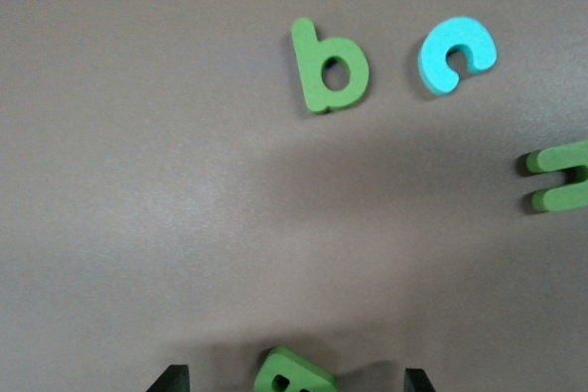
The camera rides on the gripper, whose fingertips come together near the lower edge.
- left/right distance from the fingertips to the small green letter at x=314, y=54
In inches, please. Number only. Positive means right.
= +0.3
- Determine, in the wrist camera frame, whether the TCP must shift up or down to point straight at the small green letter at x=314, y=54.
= up
